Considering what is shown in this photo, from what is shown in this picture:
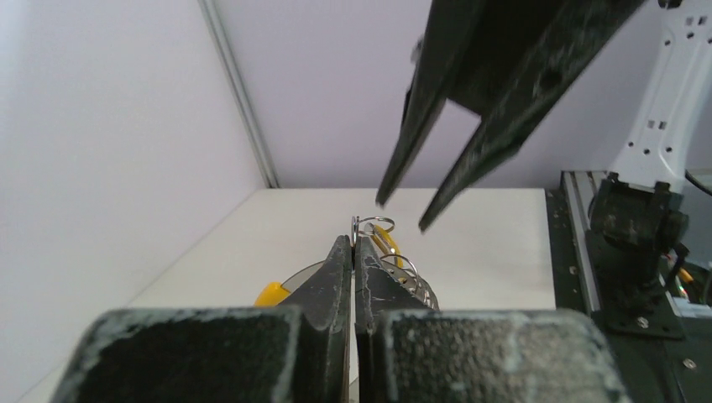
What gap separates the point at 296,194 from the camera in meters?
0.91

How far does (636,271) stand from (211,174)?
804mm

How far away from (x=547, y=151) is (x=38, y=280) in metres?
0.91

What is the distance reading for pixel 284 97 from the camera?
874 mm

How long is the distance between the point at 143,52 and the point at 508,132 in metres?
0.74

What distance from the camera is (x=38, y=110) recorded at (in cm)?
52.9

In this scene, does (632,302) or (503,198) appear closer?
(632,302)

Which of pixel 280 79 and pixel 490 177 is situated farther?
pixel 280 79

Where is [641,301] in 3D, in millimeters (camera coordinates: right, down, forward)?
(336, 116, 427)

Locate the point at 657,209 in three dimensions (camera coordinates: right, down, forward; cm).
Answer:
(31.9, 0.6, 38.3)

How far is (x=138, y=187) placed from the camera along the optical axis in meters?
0.67

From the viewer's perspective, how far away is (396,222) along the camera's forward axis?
711 millimetres

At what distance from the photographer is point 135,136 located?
0.67 m

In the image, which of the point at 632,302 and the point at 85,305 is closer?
the point at 632,302

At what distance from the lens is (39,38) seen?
1.726 feet

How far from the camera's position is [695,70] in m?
0.36

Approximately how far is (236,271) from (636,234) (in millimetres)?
613
